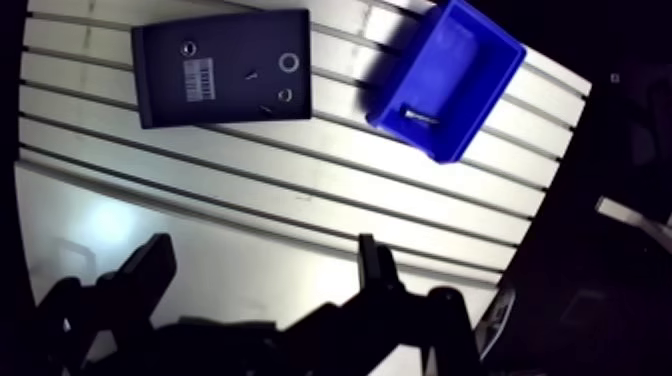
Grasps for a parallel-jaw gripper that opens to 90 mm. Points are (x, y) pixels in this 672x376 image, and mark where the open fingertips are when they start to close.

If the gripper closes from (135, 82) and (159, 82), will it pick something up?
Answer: Yes

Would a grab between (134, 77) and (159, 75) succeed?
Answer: Yes

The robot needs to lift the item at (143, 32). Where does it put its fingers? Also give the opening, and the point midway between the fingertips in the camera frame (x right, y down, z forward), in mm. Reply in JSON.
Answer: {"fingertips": [[127, 63], [163, 69]], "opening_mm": 51, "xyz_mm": [-225, -159, 403]}

